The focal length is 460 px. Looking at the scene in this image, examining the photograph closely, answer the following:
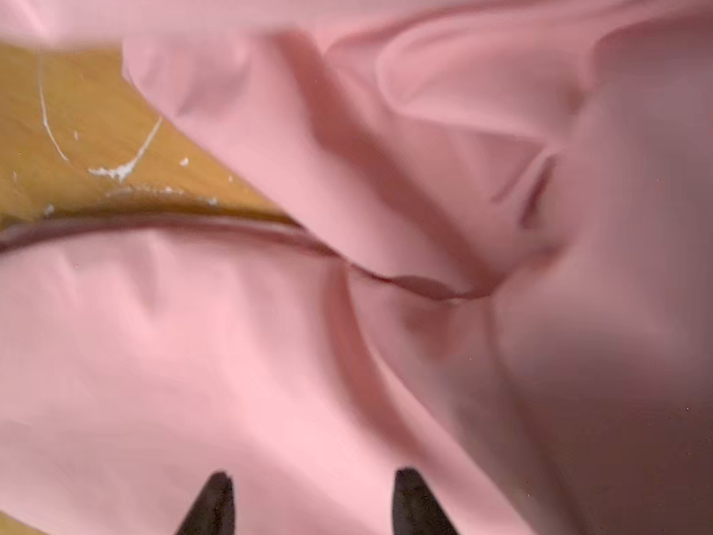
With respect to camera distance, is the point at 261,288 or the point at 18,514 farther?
the point at 18,514

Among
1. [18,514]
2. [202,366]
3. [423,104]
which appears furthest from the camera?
[18,514]

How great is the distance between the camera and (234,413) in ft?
0.628

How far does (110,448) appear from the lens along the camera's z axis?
0.670 ft

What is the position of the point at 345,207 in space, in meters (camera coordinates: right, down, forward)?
(-0.005, -0.022, 0.176)

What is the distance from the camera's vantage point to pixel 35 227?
0.226 m

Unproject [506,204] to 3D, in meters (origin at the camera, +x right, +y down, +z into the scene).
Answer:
(0.053, -0.022, 0.173)

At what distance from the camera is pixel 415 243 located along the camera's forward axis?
175 millimetres

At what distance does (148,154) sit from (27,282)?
8.2 centimetres

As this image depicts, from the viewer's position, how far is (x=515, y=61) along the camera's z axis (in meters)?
0.164

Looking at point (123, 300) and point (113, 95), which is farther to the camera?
point (113, 95)

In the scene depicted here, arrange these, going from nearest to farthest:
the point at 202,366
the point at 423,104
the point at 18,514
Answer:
the point at 423,104 → the point at 202,366 → the point at 18,514

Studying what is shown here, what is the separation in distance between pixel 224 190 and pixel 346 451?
0.377 ft

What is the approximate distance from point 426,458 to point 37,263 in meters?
0.190

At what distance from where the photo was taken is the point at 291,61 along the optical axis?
0.181 m

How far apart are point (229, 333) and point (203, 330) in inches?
0.52

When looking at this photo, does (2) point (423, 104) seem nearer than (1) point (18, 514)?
Yes

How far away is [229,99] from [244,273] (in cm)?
7.0

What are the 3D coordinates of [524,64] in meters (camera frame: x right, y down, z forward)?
(0.058, -0.067, 0.164)

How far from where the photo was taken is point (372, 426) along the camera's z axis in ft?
0.568

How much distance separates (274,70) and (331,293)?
0.289 feet

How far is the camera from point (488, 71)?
16.5 centimetres

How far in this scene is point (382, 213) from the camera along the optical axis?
0.176 m
